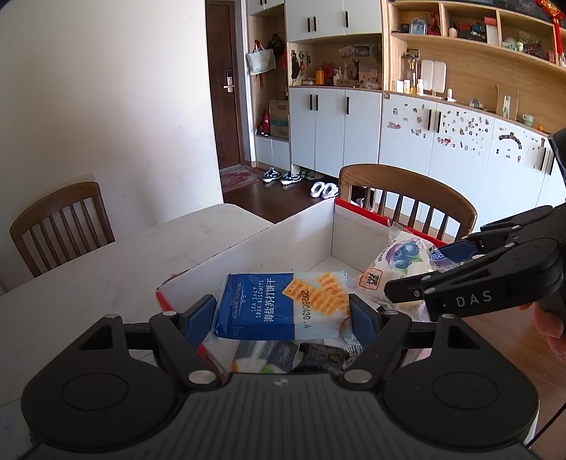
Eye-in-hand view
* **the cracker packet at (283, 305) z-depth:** 13.5 cm
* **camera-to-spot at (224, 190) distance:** 260.9 cm
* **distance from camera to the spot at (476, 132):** 118.6 cm
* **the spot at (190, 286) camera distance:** 25.3 cm
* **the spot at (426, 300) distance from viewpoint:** 12.8 cm
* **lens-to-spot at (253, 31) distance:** 227.7 cm
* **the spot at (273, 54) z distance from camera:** 241.1 cm
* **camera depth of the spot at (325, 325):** 12.7 cm
